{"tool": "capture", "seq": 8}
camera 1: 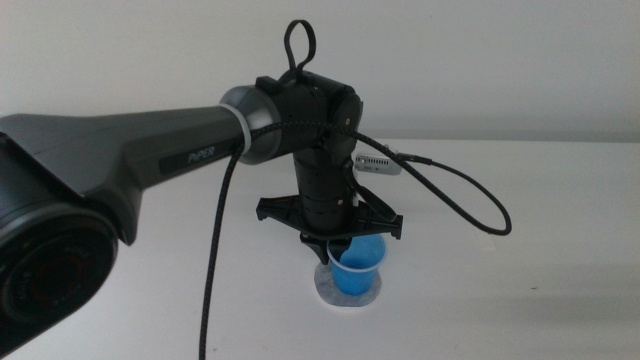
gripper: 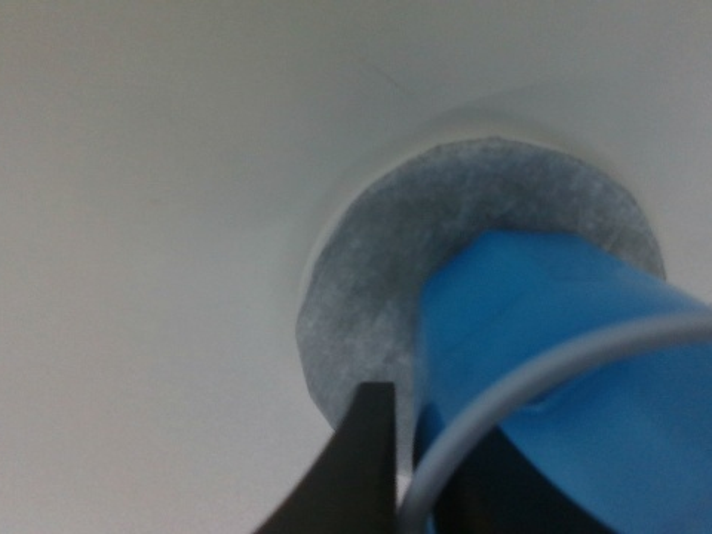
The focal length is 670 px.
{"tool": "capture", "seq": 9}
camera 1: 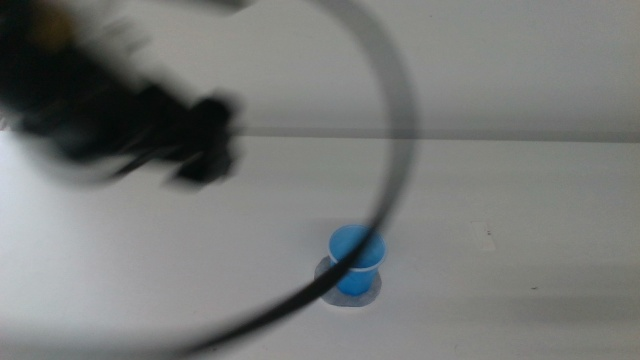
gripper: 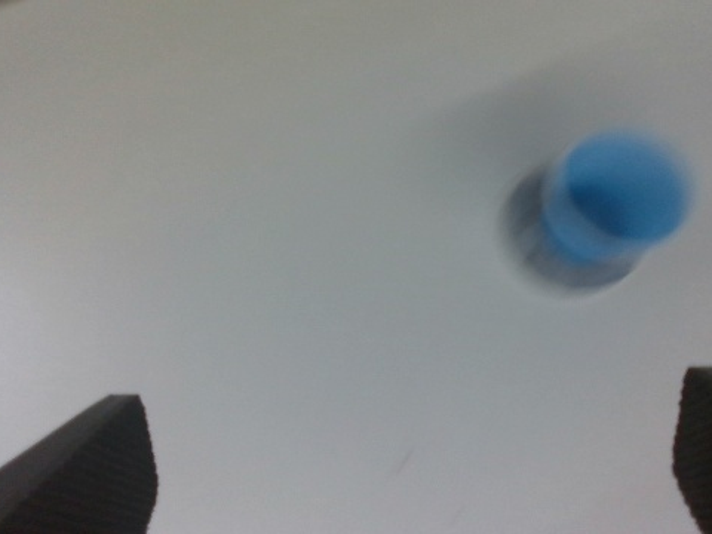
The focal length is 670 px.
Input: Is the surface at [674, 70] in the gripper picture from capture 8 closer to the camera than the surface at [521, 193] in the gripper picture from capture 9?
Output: yes
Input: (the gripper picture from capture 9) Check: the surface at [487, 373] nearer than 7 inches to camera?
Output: no
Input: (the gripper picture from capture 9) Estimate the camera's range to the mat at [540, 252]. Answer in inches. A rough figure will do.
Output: 16 inches
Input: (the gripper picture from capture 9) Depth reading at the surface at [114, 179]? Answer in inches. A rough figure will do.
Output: 17 inches
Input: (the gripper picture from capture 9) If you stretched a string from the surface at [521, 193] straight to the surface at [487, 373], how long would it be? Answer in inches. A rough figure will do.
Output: 5 inches
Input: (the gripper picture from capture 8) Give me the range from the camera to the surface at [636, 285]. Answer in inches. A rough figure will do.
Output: 6 inches
